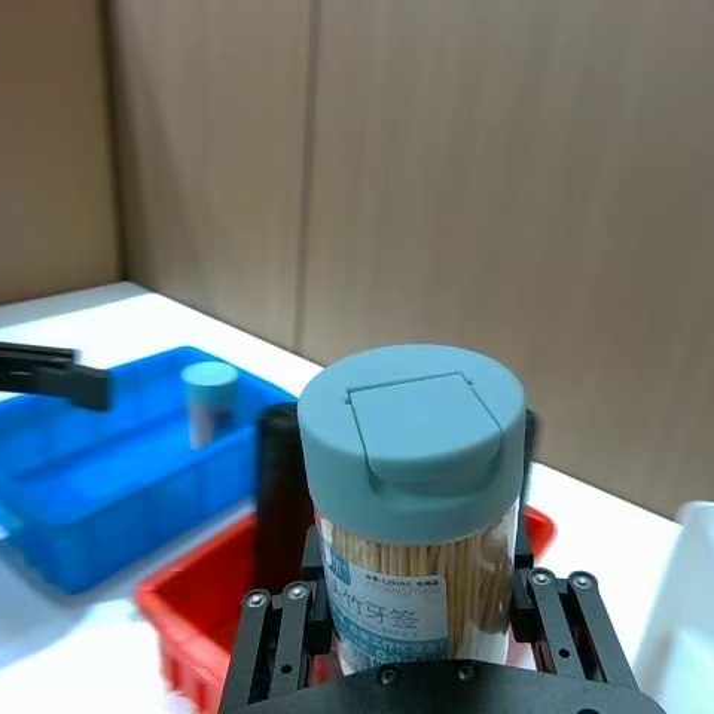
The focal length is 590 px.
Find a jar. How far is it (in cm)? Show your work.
Position in the image: (412, 427)
Endpoints: (316, 512), (518, 500)
Span in the image = √((518 - 316)² + (512 - 500)²) = 202 px
Actual span ≈ 4.1 cm
Depth = focal length × actual span / span in the image = 590 × 4.1 / 202 = 12.0 cm
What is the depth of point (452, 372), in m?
0.128
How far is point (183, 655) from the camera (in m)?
0.304
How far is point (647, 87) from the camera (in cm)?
48.2
